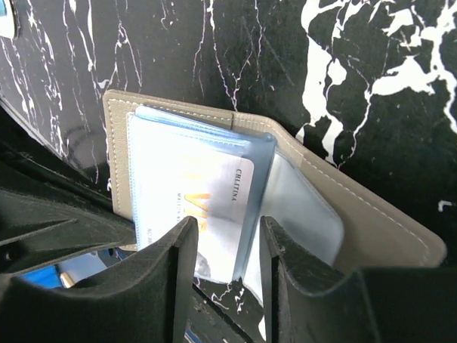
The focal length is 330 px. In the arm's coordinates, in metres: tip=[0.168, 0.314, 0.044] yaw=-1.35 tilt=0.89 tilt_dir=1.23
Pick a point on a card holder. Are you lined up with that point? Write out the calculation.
Card holder: pixel (386, 239)
Where the gripper would land if lowered straight down: (243, 215)
Error right in the image: about 0.061 m
Error up in the image: about 0.008 m, after correcting for the viewing angle (in raw pixels, the point is below the landing spot)
Image right, in the arm's axes = (cos(yaw), sin(yaw)) = (cos(-1.35), sin(-1.35)) = (0.219, -0.976)
Image up, in the arm's axes = (-sin(yaw), cos(yaw)) = (0.976, 0.219)
Move = error right * image right + error up * image up = 0.061 * (0.219, -0.976) + 0.008 * (0.976, 0.219) = (0.021, -0.058) m
Target = tip + move = (0.168, 0.314) + (0.021, -0.058) = (0.189, 0.256) m
Length of the move = sqrt(0.021^2 + (-0.058)^2) = 0.062 m
Lined up (within 0.02 m)? 0.062 >= 0.02, so no
